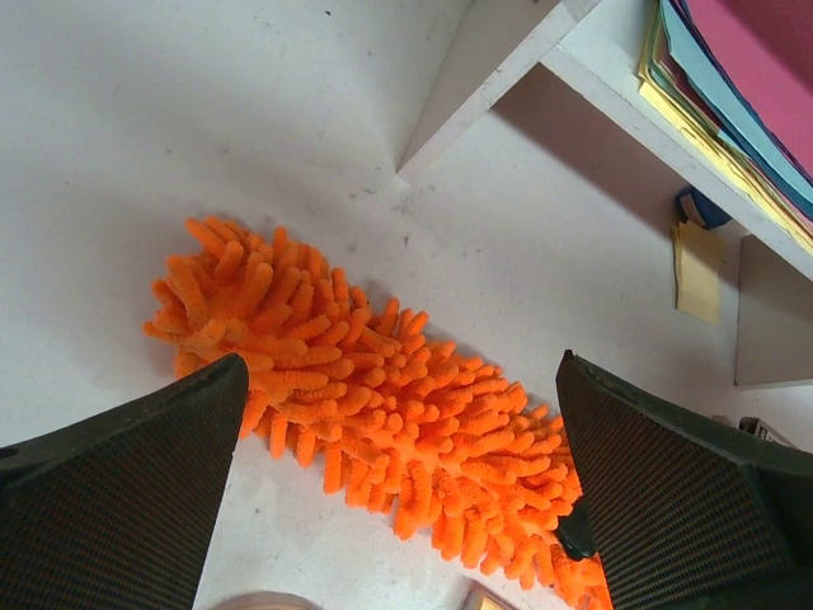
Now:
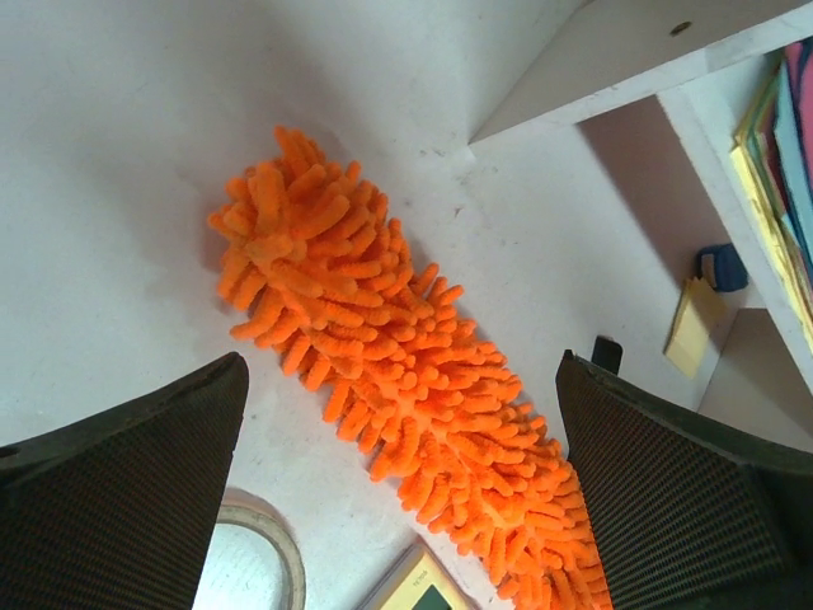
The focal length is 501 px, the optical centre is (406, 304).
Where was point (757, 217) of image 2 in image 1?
[695, 143]
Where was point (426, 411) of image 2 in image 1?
[427, 448]
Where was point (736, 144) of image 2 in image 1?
[641, 80]
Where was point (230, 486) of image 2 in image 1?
[252, 590]
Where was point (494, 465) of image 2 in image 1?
[522, 481]
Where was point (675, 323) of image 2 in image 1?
[676, 275]
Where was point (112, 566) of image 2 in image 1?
on the gripper
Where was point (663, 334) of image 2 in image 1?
[668, 290]
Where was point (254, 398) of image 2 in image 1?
[252, 490]
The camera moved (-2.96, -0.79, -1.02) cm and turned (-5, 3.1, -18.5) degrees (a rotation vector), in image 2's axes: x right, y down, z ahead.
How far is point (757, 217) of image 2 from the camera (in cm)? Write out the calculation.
Same point in image 1: (695, 143)
Lens distortion: small
With the camera's turn undone = (695, 143) rotated by (5, -3.1, 18.5) degrees = (709, 196)
Disparity in x = 709 − 757 = -48 px
Pixels from centre = 709 − 406 = 303 px
Depth = (focal length × move right − pixels from centre × move ahead) / disparity = (501 × (-2.96) − 303 × (-1.02)) / (-48) = (-1482.96 − (-309.06)) / (-48) = -1173.9 / (-48) = 24.5 cm
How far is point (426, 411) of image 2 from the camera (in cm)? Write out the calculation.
Same point in image 1: (427, 448)
Lens distortion: small
With the camera's turn undone = (427, 448) rotated by (5, -3.1, 18.5) degrees = (361, 398)
Disparity in x = 361 − 426 = -65 px
Pixels from centre = 361 − 406 = -45 px
Depth = (focal length × move right − pixels from centre × move ahead) / disparity = (501 × (-2.96) − (-45) × (-1.02)) / (-65) = (-1482.96 − 45.9) / (-65) = -1528.86 / (-65) = 23.5 cm
